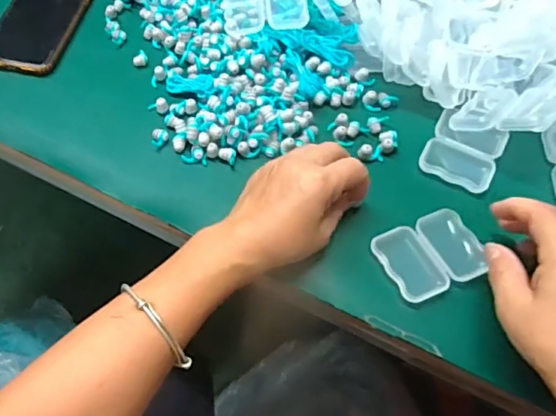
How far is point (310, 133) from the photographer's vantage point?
462mm

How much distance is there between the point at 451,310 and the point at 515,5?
0.306 m

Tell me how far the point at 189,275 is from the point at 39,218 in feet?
3.171

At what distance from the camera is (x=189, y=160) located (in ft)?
1.455

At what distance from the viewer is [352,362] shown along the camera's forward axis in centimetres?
90.2

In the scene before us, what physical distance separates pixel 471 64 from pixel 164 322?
0.367 metres

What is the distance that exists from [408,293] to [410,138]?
15.1 centimetres

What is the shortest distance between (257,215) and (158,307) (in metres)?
0.095

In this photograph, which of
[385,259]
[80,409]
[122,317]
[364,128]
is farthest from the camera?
[364,128]

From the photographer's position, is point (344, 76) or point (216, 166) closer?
point (216, 166)

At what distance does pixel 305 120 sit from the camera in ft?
1.517

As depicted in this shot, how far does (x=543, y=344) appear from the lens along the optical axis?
0.331 m

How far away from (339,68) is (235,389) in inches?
23.68

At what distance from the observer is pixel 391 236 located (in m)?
0.417

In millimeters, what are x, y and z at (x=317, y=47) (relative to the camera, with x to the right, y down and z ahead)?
(33, -147, 488)

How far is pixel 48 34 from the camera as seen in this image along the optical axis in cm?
49.3

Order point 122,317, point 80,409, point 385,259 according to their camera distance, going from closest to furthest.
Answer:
point 80,409, point 122,317, point 385,259

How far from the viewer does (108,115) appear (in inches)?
18.15

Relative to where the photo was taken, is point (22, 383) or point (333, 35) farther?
point (333, 35)

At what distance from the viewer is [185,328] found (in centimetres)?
32.8

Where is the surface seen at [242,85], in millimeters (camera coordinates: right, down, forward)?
(-34, -111, 469)

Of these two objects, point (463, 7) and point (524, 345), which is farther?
point (463, 7)

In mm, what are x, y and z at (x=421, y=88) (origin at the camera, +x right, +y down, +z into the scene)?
(125, -109, 500)
